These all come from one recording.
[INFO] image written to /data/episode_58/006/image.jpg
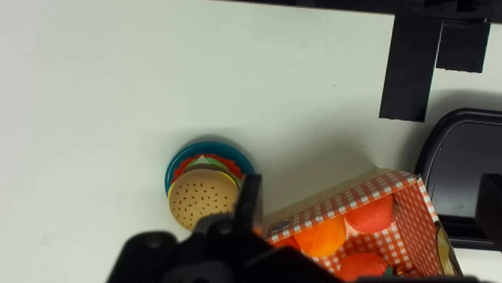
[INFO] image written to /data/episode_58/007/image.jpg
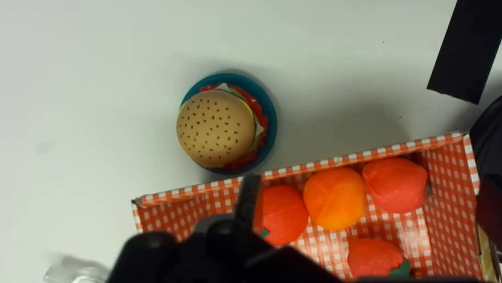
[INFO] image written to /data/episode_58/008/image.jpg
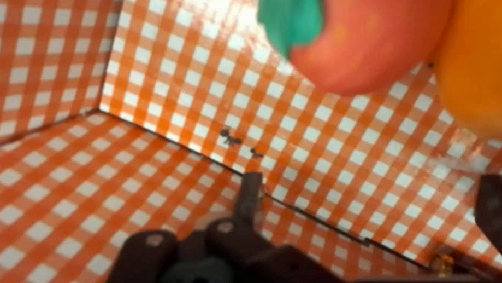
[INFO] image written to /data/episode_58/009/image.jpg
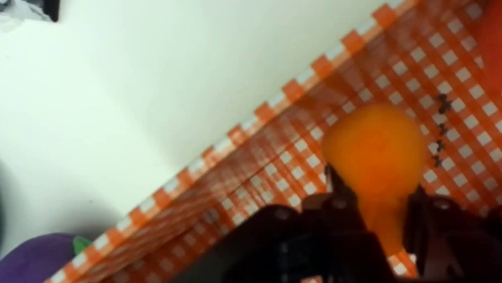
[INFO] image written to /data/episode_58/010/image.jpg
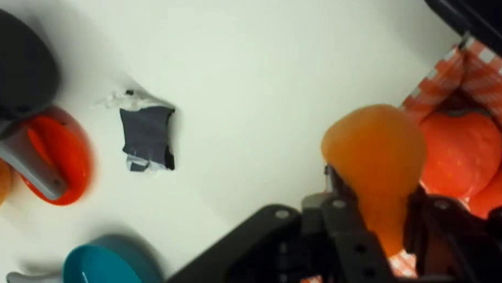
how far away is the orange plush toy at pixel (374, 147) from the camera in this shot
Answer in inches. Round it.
6 inches.
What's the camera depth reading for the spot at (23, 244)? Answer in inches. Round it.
Roughly 20 inches from the viewpoint.
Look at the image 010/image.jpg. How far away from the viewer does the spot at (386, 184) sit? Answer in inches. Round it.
Estimated at 6 inches.
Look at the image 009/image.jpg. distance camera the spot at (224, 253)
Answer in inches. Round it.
I'd say 4 inches.
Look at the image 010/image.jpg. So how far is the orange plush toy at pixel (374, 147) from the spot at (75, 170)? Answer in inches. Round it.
roughly 14 inches
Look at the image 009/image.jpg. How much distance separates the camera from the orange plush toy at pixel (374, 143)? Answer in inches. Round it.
Estimated at 6 inches.
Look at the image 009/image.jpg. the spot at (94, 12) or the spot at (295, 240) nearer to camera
Pretty sure it's the spot at (295, 240).
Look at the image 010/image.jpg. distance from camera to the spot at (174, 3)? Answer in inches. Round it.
It's roughly 13 inches from the lens.
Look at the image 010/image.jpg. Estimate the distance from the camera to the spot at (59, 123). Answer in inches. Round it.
16 inches.
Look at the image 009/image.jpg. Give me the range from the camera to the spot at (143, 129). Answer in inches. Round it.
9 inches or so.
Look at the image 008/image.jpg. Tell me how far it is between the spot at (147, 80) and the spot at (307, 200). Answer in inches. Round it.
Roughly 4 inches in a straight line.
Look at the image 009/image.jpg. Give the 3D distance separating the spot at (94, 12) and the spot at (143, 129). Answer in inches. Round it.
Somewhere around 3 inches.
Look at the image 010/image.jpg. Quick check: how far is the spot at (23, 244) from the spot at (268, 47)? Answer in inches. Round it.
They're about 15 inches apart.
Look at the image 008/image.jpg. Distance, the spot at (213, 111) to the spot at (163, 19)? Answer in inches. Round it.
Somewhere around 2 inches.
